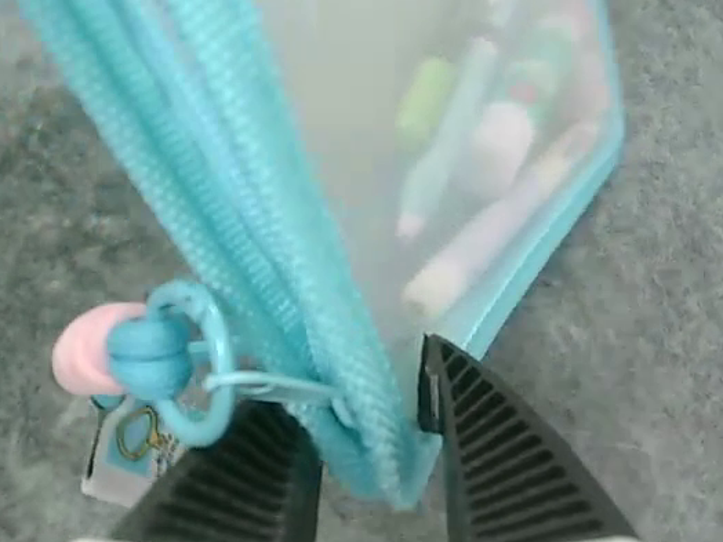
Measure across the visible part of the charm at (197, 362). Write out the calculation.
Actual span ≈ 2.3 cm
Edge pixels: (184, 280), (210, 444)
Apparent span = sqrt((210 - 184)^2 + (444 - 280)^2) = 166 px
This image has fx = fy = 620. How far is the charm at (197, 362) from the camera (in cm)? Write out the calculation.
Distance = focal length * actual span / apparent span = 620 * 2.3 / 166 = 8.6 cm
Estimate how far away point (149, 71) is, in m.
0.073
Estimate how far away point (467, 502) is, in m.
0.087
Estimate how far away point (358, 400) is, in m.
0.096
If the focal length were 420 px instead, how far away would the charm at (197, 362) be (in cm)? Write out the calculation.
Distance = focal length * actual span / apparent span = 420 * 2.3 / 166 = 5.8 cm
